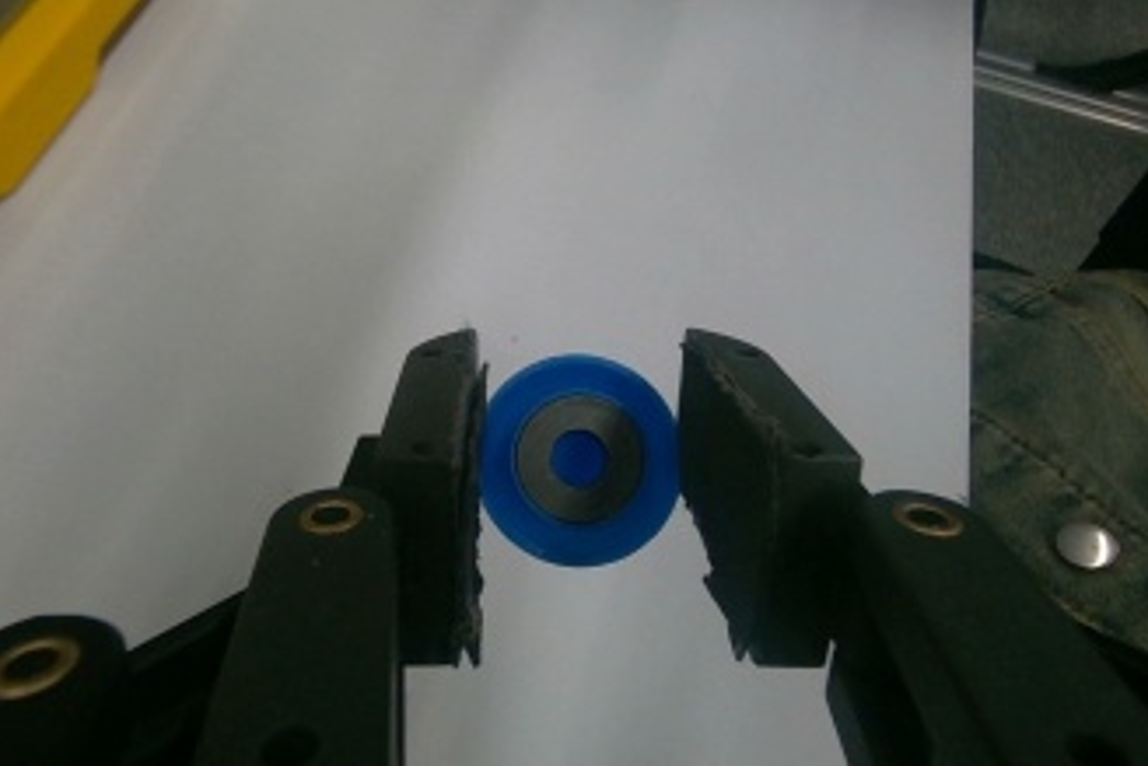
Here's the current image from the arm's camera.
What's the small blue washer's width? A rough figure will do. 0.02 m.
